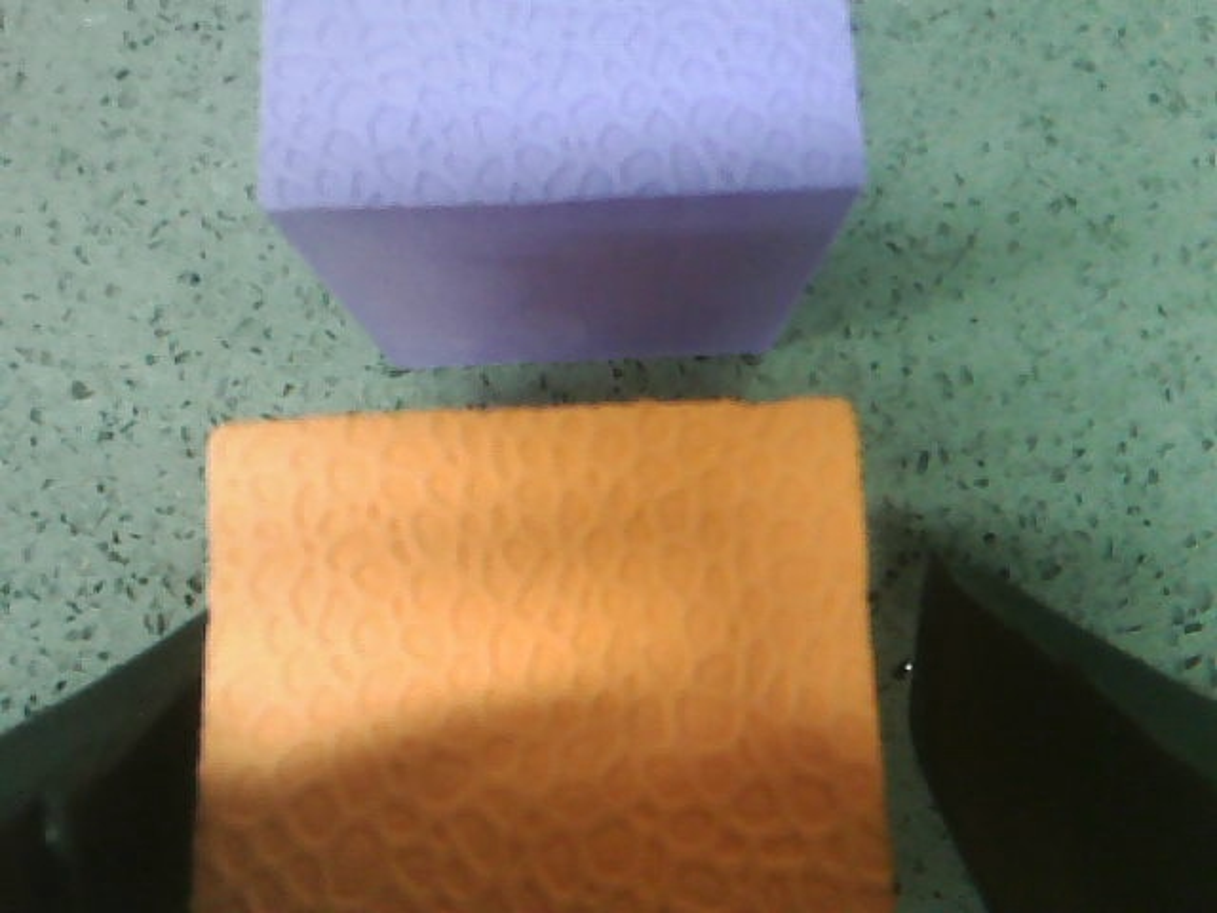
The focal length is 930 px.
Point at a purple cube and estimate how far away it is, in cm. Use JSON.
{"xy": [518, 179], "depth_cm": 9.2}
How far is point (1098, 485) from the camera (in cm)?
14.3
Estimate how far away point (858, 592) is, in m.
0.081
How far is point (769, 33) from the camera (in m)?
0.095
